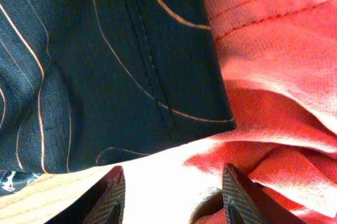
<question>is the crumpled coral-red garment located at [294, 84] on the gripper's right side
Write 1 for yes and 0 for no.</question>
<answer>1</answer>
